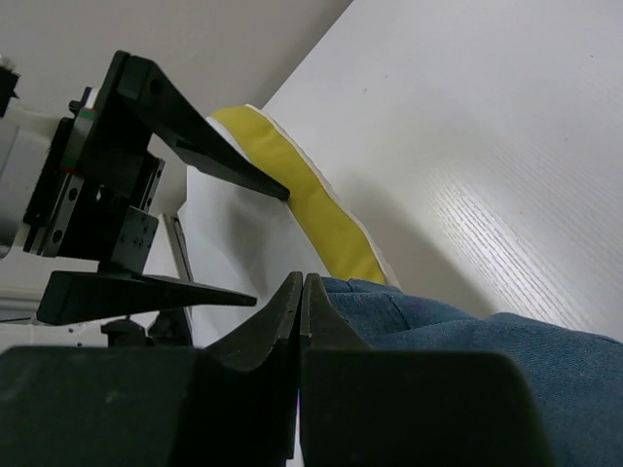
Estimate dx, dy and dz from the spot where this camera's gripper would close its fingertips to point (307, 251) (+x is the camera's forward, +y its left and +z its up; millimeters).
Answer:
(90, 2, 6)

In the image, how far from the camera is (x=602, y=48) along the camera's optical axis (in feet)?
1.20

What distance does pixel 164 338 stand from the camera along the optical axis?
2.135 feet

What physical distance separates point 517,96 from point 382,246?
0.722 feet

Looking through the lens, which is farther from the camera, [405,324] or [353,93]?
[353,93]

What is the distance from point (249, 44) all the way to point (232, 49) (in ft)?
0.10

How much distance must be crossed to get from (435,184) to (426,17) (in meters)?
0.24

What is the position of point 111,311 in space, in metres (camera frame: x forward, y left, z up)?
(0.184, 0.101, -0.039)

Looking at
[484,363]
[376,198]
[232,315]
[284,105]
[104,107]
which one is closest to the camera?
[484,363]

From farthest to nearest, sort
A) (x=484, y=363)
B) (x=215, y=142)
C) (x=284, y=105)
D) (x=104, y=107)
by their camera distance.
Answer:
(x=284, y=105) → (x=215, y=142) → (x=104, y=107) → (x=484, y=363)

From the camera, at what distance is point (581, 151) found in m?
0.36

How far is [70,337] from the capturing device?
0.48 meters

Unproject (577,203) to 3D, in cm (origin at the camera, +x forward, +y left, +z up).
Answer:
(34.8, -23.7, 2.5)

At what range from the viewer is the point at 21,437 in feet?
0.10

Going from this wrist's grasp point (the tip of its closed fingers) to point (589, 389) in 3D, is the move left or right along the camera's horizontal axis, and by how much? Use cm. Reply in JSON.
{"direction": "right", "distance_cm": 11.6}

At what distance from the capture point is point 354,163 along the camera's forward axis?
518mm

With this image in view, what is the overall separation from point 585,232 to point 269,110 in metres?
0.50

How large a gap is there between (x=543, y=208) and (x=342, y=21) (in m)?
0.43

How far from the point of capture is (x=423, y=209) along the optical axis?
44.1cm

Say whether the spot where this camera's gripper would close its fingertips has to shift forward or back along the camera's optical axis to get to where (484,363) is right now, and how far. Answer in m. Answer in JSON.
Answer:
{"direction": "back", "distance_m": 0.116}

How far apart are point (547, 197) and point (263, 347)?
0.37 m

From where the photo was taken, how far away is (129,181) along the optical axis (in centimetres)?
20.6

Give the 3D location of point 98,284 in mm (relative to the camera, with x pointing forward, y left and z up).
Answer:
(176, 103, -25)

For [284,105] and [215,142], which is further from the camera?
[284,105]

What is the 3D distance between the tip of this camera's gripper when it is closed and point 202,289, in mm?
95

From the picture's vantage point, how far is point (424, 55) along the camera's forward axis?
0.49m

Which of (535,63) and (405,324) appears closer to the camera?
(405,324)
